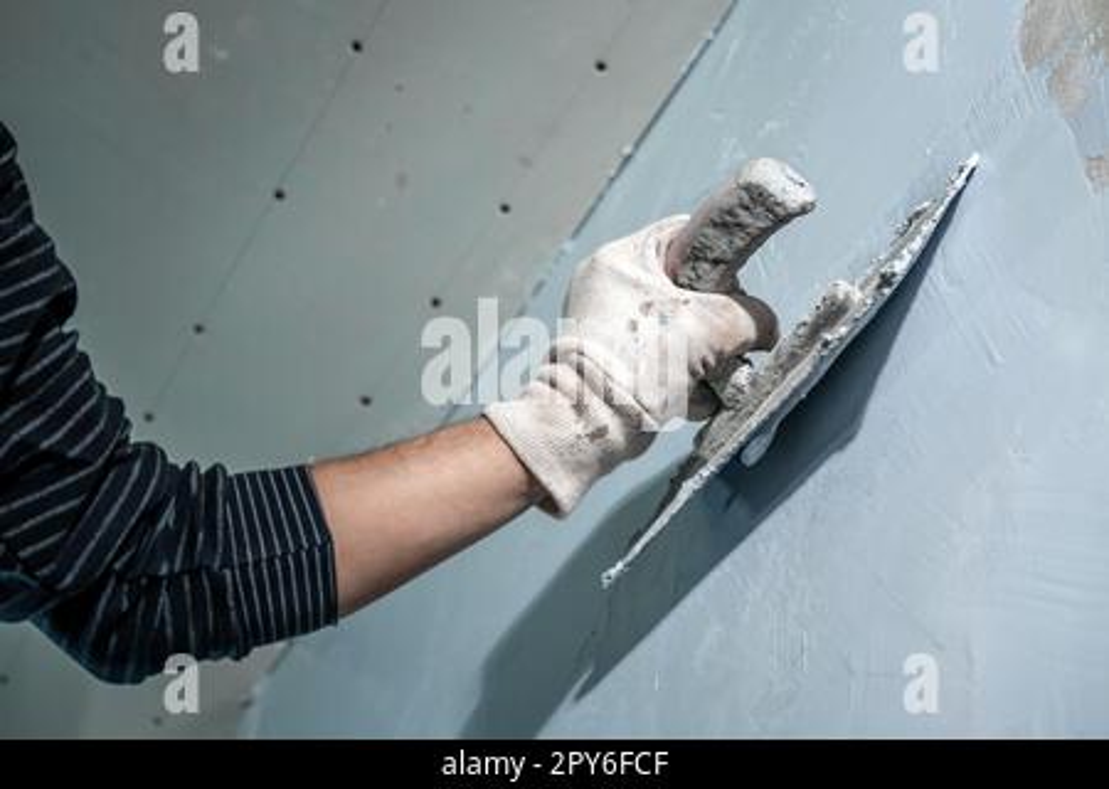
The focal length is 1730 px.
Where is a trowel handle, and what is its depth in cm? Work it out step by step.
Position in the image: (738, 225)
Edge pixels: (676, 282), (794, 171)
Span in the image = √((794 - 676)² + (282 - 171)²) = 162 px
Real span ≈ 7.9 cm
Distance from the camera = focal length · real span / span in the image = 1730 · 7.9 / 162 = 84.4 cm
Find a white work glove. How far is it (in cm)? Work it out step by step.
Position in the image: (624, 366)
Edge pixels: (528, 469), (686, 218)
Span in the image = √((686 - 528)² + (469 - 218)²) = 297 px
Real span ≈ 15.0 cm
Distance from the camera = focal length · real span / span in the image = 1730 · 15.0 / 297 = 87.4 cm
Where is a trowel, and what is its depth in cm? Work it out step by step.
Position in the image: (804, 343)
Edge pixels: (607, 585), (972, 156)
Span in the image = √((972 - 607)² + (585 - 156)²) = 563 px
Real span ≈ 27.5 cm
Distance from the camera = focal length · real span / span in the image = 1730 · 27.5 / 563 = 84.5 cm
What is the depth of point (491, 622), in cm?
117.2
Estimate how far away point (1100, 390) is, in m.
0.728
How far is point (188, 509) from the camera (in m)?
0.839
